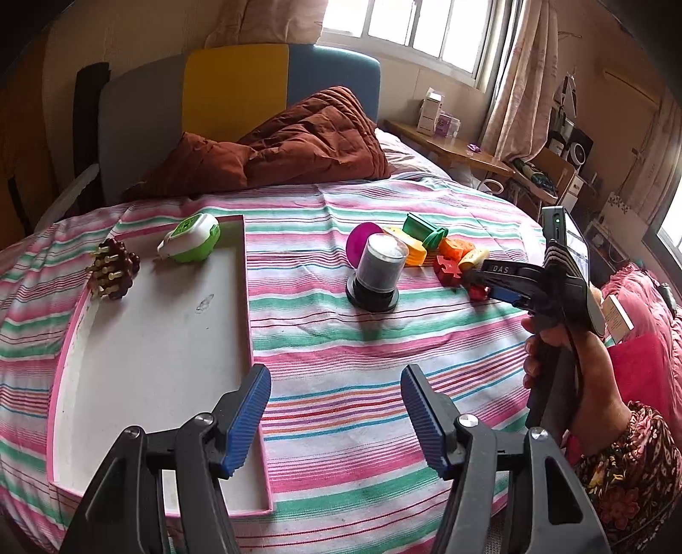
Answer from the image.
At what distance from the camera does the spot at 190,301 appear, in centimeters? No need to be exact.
Estimated at 23 cm.
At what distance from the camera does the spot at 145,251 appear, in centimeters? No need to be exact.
Estimated at 26 cm.
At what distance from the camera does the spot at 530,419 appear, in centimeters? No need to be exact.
Estimated at 16 cm.
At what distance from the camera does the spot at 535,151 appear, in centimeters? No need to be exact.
Estimated at 118 cm.
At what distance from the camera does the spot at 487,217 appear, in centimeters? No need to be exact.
Estimated at 51 cm.
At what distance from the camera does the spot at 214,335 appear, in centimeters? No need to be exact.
Estimated at 21 cm.
